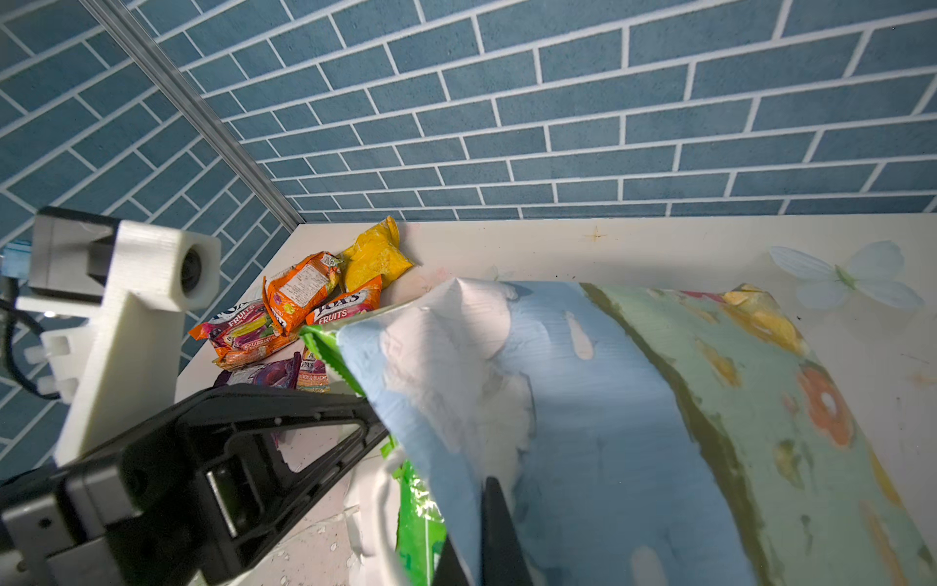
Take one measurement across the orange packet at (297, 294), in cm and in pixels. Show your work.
Actual size ≈ 11.8 cm
Opposite edges: (267, 309), (339, 275)
Size in pixels = √((339 − 267)² + (309 − 275)²) = 80 px
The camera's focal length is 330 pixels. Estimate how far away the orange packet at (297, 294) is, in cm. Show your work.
Depth = focal length × actual size / size in pixels = 330 × 11.8 / 80 = 48.7 cm
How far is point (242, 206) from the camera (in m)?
0.683
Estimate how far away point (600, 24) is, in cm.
33.3
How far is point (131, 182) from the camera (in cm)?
53.4
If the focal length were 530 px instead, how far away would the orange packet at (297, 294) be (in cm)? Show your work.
Depth = focal length × actual size / size in pixels = 530 × 11.8 / 80 = 78.2 cm
